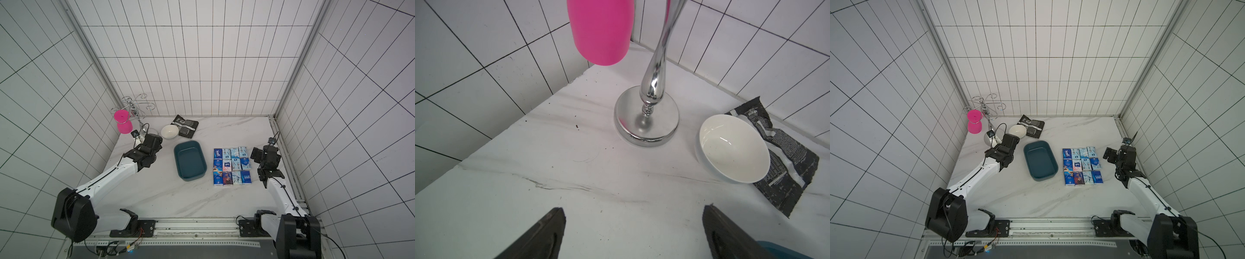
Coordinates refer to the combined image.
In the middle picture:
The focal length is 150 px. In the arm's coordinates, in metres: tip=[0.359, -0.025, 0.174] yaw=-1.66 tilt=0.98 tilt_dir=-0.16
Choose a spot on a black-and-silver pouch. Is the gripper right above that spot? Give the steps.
Black-and-silver pouch: pixel (785, 157)
Spot straight below the gripper: (618, 215)
Offset right in the image ≈ 0.330 m
Offset up in the image ≈ 0.095 m
Image right, in the arm's axes = (cos(yaw), sin(yaw)) = (cos(-1.66), sin(-1.66)) = (-0.089, -0.996)
Image up, in the arm's axes = (-sin(yaw), cos(yaw)) = (0.996, -0.089)
Move = offset right * image right + offset up * image up = 0.330 * (-0.089, -0.996) + 0.095 * (0.996, -0.089) = (0.065, -0.337) m
New position = tip + move = (0.359, -0.025) + (0.065, -0.337) = (0.424, -0.362) m
Distance to move = sqrt(0.065^2 + (-0.337)^2) = 0.343 m
Lined up (within 0.02 m)? 0.343 >= 0.02, so no
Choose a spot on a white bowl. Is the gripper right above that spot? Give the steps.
White bowl: pixel (734, 148)
Spot straight below the gripper: (618, 215)
Offset right in the image ≈ 0.220 m
Offset up in the image ≈ 0.107 m
Image right, in the arm's axes = (cos(yaw), sin(yaw)) = (cos(-1.66), sin(-1.66)) = (-0.089, -0.996)
Image up, in the arm's axes = (-sin(yaw), cos(yaw)) = (0.996, -0.089)
Move = offset right * image right + offset up * image up = 0.220 * (-0.089, -0.996) + 0.107 * (0.996, -0.089) = (0.087, -0.229) m
New position = tip + move = (0.359, -0.025) + (0.087, -0.229) = (0.446, -0.254) m
Distance to move = sqrt(0.087^2 + (-0.229)^2) = 0.245 m
Lined up (within 0.02 m)? 0.245 >= 0.02, so no
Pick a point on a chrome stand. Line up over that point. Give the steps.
Chrome stand: pixel (646, 116)
Spot straight below the gripper: (618, 215)
Offset right in the image ≈ 0.053 m
Offset up in the image ≈ 0.173 m
Image right, in the arm's axes = (cos(yaw), sin(yaw)) = (cos(-1.66), sin(-1.66)) = (-0.089, -0.996)
Image up, in the arm's axes = (-sin(yaw), cos(yaw)) = (0.996, -0.089)
Move = offset right * image right + offset up * image up = 0.053 * (-0.089, -0.996) + 0.173 * (0.996, -0.089) = (0.168, -0.068) m
New position = tip + move = (0.359, -0.025) + (0.168, -0.068) = (0.527, -0.093) m
Distance to move = sqrt(0.168^2 + (-0.068)^2) = 0.181 m
Lined up before moving (within 0.02 m)? 0.181 >= 0.02, so no
